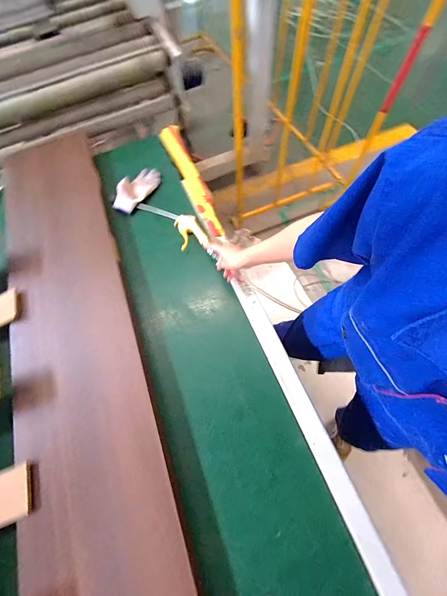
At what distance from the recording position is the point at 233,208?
1726mm

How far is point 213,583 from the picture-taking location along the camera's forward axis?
0.429 metres

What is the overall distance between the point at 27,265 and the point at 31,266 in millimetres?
12

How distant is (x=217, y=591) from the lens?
1.398 feet

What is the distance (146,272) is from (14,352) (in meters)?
0.360

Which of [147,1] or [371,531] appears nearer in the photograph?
[371,531]

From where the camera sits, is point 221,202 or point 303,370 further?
point 221,202

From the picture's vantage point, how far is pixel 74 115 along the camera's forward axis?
3.727 feet

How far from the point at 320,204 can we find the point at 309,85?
48.81 inches

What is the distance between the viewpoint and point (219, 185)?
1931 millimetres

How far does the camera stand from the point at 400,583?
0.437 meters

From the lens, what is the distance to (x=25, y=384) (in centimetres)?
57.1

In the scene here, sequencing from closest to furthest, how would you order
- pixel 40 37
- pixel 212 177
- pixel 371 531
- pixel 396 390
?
pixel 396 390 < pixel 371 531 < pixel 40 37 < pixel 212 177

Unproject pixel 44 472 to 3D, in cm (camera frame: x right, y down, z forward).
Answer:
(-34.5, 33.5, 49.3)

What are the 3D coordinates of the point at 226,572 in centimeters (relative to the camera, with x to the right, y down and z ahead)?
(0.6, 47.5, 44.4)

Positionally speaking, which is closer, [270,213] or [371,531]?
[371,531]

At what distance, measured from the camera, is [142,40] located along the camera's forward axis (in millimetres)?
967

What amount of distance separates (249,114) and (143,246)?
1.465m

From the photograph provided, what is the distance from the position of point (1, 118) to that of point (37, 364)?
112.7 cm

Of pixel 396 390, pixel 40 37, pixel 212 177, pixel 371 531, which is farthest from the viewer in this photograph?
pixel 212 177

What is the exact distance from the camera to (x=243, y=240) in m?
1.689

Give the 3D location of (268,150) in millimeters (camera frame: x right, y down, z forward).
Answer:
(331, -1088, 1892)

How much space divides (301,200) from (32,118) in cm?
147.3
